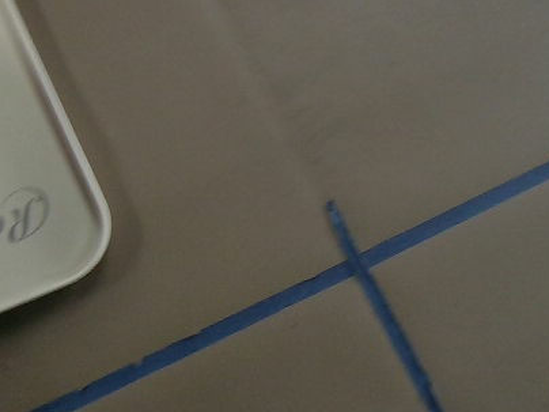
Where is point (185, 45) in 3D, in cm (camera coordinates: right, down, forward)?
(-5.3, -9.7, 38.4)

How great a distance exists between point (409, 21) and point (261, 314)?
203 mm

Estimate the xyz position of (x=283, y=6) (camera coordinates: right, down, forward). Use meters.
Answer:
(0.006, -0.124, 0.393)

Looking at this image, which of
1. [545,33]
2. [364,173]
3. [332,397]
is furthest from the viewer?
[545,33]

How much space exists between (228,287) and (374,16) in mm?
190

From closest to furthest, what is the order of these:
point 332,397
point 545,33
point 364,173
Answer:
point 332,397
point 364,173
point 545,33

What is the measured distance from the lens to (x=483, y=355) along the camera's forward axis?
0.351 meters

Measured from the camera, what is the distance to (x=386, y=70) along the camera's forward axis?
15.21 inches

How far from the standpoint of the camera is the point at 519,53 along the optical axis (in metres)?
0.392

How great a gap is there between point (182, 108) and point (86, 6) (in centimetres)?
8.7

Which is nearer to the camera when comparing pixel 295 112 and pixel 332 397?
pixel 332 397

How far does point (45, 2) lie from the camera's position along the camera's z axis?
0.387 meters

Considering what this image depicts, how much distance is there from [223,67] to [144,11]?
0.195 feet

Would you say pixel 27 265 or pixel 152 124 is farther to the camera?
pixel 152 124

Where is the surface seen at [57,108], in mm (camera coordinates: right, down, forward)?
(-123, -56, 367)

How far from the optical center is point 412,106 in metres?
0.381

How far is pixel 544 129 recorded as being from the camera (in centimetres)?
38.2

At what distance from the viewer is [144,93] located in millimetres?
377

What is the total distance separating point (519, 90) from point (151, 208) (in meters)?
0.235

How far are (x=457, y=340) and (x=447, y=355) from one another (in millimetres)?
10

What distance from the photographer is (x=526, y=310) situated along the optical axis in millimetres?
357

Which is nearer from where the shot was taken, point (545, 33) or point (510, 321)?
point (510, 321)

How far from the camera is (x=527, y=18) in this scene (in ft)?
1.305
